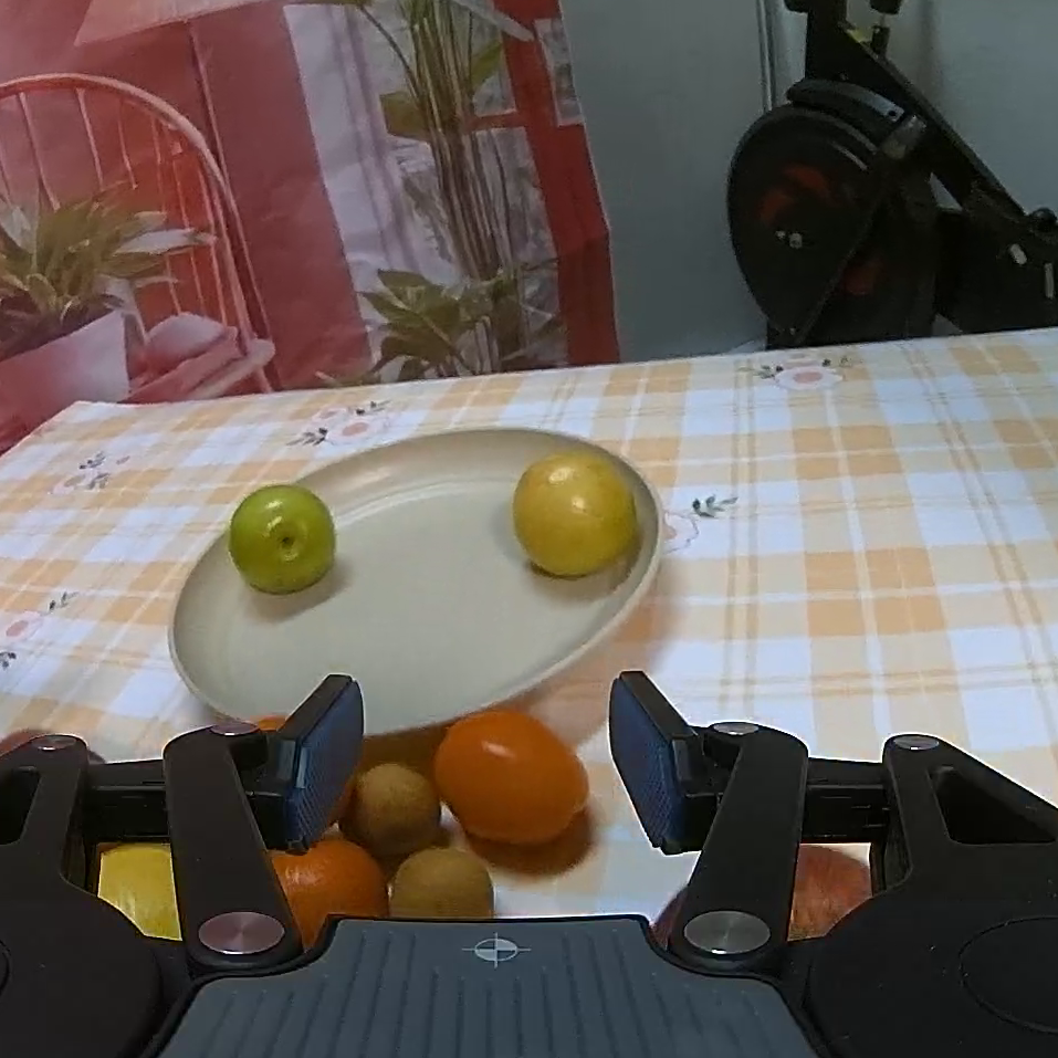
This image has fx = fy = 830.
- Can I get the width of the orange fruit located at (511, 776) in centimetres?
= 3.8
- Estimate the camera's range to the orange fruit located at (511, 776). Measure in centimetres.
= 20.8
